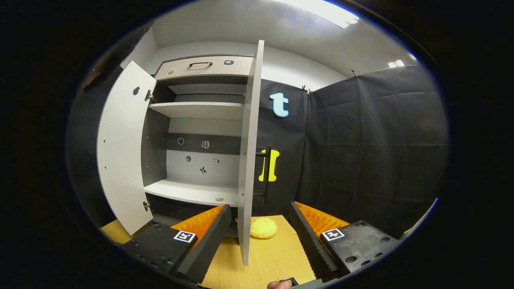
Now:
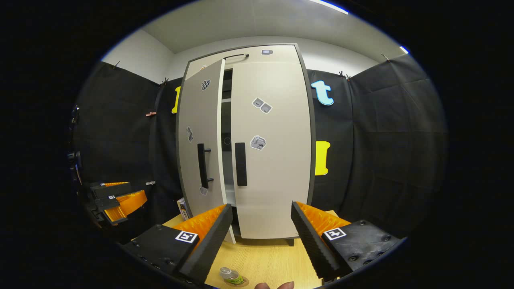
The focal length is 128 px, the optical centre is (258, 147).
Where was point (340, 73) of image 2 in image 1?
[303, 87]
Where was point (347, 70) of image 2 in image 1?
[311, 84]
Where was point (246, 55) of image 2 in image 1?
[210, 64]
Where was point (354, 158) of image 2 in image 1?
[303, 167]
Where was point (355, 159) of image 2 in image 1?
[305, 168]
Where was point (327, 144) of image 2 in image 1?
[277, 153]
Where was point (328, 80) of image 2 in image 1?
[288, 93]
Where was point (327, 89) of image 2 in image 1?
[285, 101]
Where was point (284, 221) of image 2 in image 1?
hidden
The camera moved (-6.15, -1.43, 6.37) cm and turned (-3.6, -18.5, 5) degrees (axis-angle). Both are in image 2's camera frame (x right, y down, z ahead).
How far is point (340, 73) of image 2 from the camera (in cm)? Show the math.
In image 1: (303, 87)
Lens distortion: too large to triangulate
Estimated depth ≈ 90.5 cm
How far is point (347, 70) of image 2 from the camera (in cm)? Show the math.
In image 1: (311, 84)
Lens distortion: too large to triangulate
Estimated depth ≈ 90.1 cm
